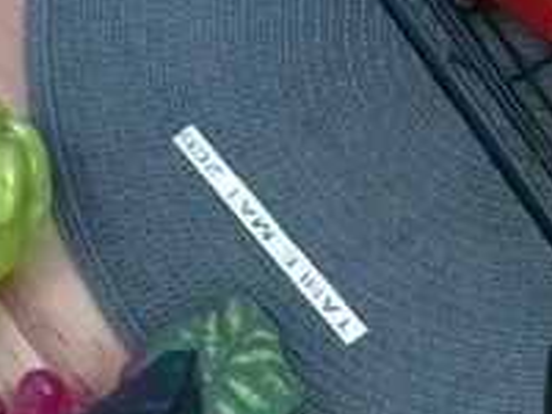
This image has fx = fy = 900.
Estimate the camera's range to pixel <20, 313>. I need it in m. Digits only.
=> 0.342
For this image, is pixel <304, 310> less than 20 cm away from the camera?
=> nope
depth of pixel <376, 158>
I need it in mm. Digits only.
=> 318
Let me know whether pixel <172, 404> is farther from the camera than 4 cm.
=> yep
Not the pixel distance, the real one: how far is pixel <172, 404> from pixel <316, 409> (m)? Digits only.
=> 0.239
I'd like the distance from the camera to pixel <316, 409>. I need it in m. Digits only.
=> 0.319
